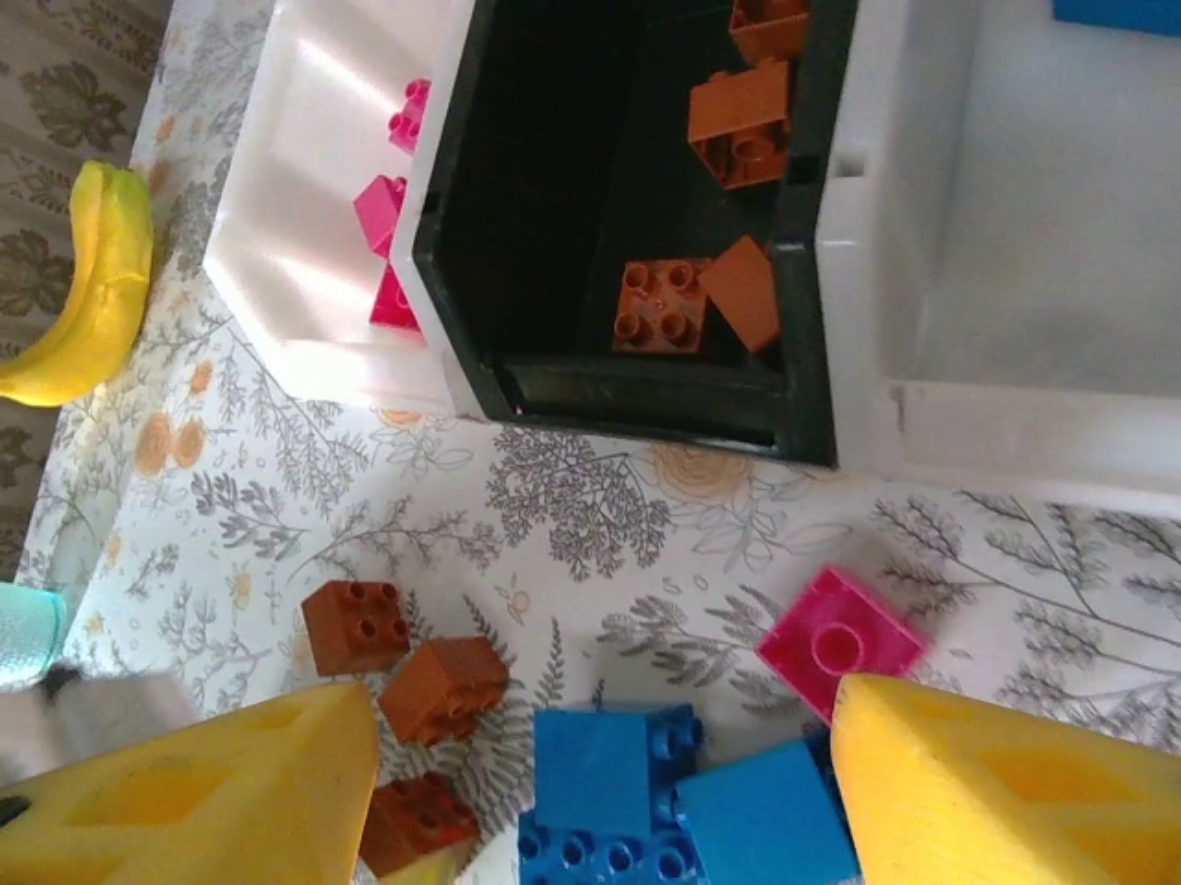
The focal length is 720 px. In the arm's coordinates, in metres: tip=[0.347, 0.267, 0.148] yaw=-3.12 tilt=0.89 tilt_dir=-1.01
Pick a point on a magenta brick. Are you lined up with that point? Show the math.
Magenta brick: pixel (838, 631)
Spot straight below the gripper: (858, 679)
Offset right in the picture: about 0.001 m
Offset up in the picture: about 0.012 m
Picture right, in the arm's axes = (cos(yaw), sin(yaw)) = (cos(-3.12), sin(-3.12)) = (-1.000, -0.022)
Picture up, in the arm's axes = (-sin(yaw), cos(yaw)) = (0.022, -1.000)
Move = offset right * picture right + offset up * picture up = 0.001 * (-1.000, -0.022) + 0.012 * (0.022, -1.000) = (-0.001, -0.012) m
Goal = tip + move = (0.347, 0.267) + (-0.001, -0.012) = (0.346, 0.255) m
Length of the move = sqrt((-0.001)^2 + (-0.012)^2) = 0.012 m
Lined up (within 0.02 m)? 0.012 < 0.02, so yes
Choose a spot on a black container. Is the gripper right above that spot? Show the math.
Black container: pixel (567, 176)
Spot straight below the gripper: (858, 679)
Offset right in the picture: about -0.070 m
Offset up in the picture: about 0.170 m
Picture right, in the arm's axes = (cos(yaw), sin(yaw)) = (cos(-3.12), sin(-3.12)) = (-1.000, -0.022)
Picture up, in the arm's axes = (-sin(yaw), cos(yaw)) = (0.022, -1.000)
Move = offset right * picture right + offset up * picture up = -0.070 * (-1.000, -0.022) + 0.170 * (0.022, -1.000) = (0.074, -0.168) m
Goal = tip + move = (0.347, 0.267) + (0.074, -0.168) = (0.421, 0.099) m
Length of the move = sqrt(0.074^2 + (-0.168)^2) = 0.184 m
Lined up (within 0.02 m)? 0.184 >= 0.02, so no
